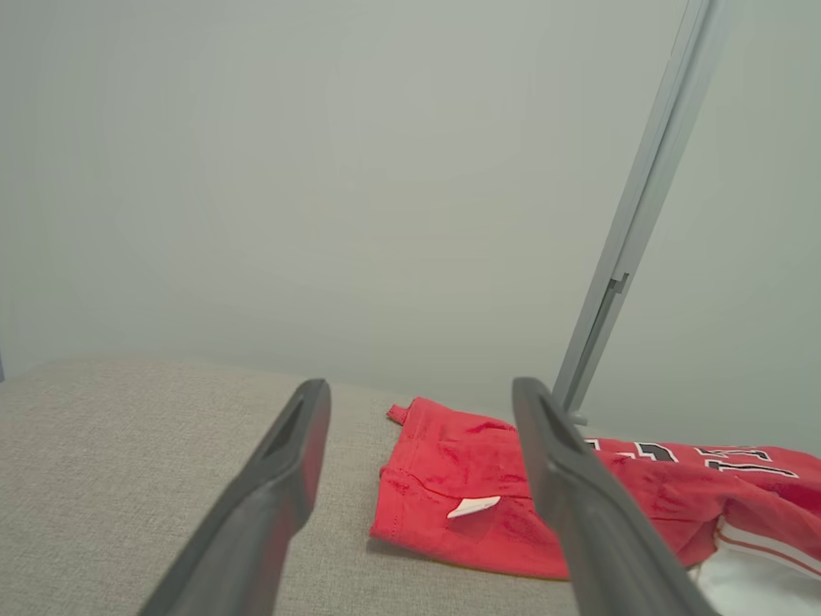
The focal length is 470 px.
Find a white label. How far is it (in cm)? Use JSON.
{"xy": [470, 506], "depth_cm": 29.5}
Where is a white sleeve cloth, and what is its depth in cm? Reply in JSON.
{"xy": [803, 612], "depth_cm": 29.8}
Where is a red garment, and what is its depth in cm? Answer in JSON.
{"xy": [757, 499], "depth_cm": 28.3}
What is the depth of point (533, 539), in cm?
29.3
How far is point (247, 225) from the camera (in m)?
0.70
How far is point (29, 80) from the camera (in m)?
0.61
